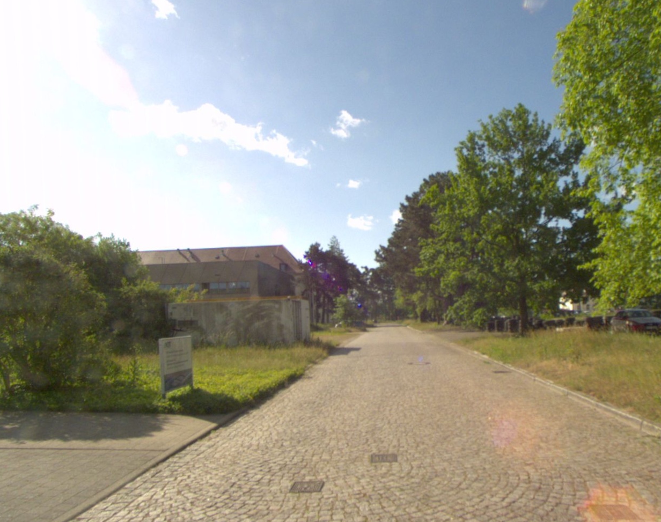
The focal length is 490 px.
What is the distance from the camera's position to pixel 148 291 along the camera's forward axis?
24121 millimetres

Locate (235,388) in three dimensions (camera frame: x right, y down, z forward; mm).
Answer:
(-2032, 2829, 10782)

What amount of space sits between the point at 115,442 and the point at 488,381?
8.44m

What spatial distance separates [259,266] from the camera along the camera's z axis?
6959cm

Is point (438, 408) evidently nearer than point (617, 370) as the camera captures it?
Yes

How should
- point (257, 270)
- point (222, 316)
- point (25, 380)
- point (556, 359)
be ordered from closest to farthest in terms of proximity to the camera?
point (25, 380), point (556, 359), point (222, 316), point (257, 270)

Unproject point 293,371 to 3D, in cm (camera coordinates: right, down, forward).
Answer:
(-102, 329, 1432)

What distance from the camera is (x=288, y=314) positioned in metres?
23.3

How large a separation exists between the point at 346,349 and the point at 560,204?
12.7 metres

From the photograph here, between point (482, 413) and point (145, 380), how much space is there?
8.25m

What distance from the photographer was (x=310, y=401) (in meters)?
10.2

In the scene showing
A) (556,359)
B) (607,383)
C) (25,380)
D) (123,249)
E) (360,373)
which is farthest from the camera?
(123,249)

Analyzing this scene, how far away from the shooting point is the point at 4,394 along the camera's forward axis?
10.3 metres

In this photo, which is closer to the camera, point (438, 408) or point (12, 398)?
point (438, 408)

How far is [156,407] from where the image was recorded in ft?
28.4

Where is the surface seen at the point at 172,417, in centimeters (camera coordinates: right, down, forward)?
(-264, 268, 838)

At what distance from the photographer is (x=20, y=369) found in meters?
9.97

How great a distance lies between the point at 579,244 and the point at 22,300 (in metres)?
21.3

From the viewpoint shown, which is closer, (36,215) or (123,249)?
(36,215)

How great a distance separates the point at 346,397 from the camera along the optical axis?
10.4m

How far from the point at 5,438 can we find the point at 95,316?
384 centimetres

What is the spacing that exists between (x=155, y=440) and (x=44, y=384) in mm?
4576

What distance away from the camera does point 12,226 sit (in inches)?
941
